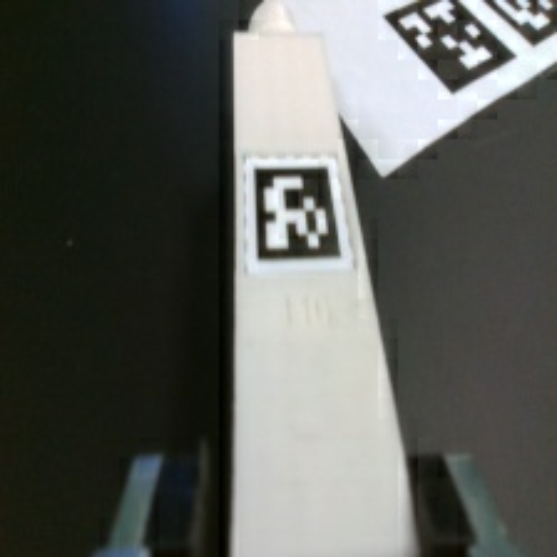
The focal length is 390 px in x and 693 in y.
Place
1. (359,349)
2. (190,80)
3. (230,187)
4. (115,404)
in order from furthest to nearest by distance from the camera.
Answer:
(190,80) > (230,187) > (115,404) > (359,349)

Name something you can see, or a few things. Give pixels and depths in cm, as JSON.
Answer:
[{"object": "leg", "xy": [304, 299], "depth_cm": 8.6}]

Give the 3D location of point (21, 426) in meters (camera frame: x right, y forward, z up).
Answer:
(-0.070, 0.105, -0.023)

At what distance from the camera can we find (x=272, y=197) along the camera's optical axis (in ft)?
0.327

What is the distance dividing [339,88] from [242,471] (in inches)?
5.24

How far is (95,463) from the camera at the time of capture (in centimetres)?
10.2

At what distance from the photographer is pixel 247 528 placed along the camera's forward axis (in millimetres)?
66

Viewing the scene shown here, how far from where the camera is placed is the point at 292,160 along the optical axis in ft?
0.348

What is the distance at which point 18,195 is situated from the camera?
14.2cm

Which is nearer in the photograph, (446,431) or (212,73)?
(446,431)

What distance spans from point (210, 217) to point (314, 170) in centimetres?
5.0

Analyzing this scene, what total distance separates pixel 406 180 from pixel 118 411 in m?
0.112

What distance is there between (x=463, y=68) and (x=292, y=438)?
163 mm

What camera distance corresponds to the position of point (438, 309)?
128 millimetres

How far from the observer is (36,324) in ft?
0.389

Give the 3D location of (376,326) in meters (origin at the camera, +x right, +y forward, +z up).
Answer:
(0.020, 0.084, -0.006)

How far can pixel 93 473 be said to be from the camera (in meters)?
0.100

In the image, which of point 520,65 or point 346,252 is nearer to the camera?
point 346,252
